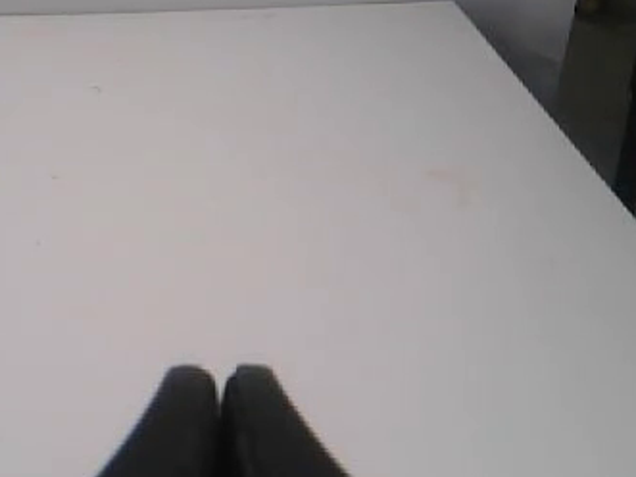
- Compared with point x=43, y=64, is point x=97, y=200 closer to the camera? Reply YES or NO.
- YES
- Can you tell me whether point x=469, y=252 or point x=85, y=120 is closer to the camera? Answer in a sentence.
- Between point x=469, y=252 and point x=85, y=120, the one closer to the camera is point x=469, y=252.
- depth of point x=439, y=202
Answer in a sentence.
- Looking through the camera, point x=439, y=202 is about 51.3 centimetres away.
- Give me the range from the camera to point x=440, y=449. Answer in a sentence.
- In this image, the depth of point x=440, y=449 is roughly 36.7 centimetres.
